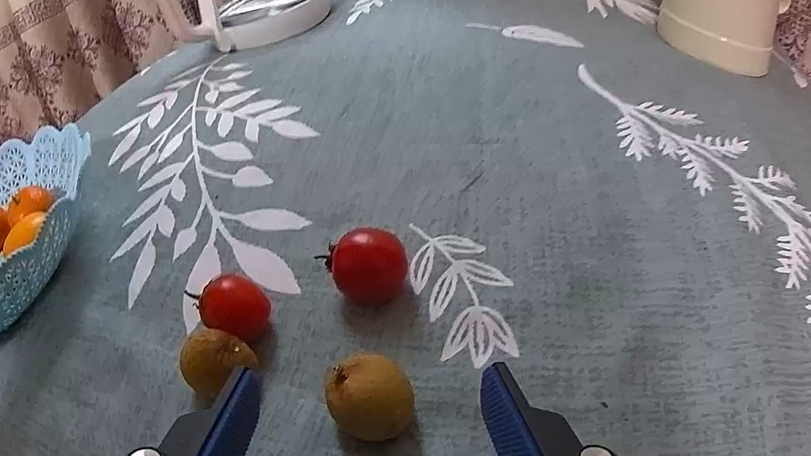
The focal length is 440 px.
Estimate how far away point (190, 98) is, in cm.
35.1
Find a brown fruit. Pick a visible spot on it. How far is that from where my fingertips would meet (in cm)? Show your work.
Where the fingertips would meet: pixel (374, 380), depth ≈ 12.9 cm
Brown fruit: pixel (368, 397), depth ≈ 12.2 cm
Forward = object depth - fingertip depth = 12.2 - 12.9 = -0.7 cm
Right of the fingertips ≈ -0.2 cm
Down from the fingertips ≈ 0.3 cm
Total distance = sqrt(forward^2 + right^2 + down^2) = sqrt((-0.7)^2 + (-0.2)^2 + 0.3^2) = 0.8 cm
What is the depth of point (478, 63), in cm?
29.5
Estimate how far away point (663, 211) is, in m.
0.173
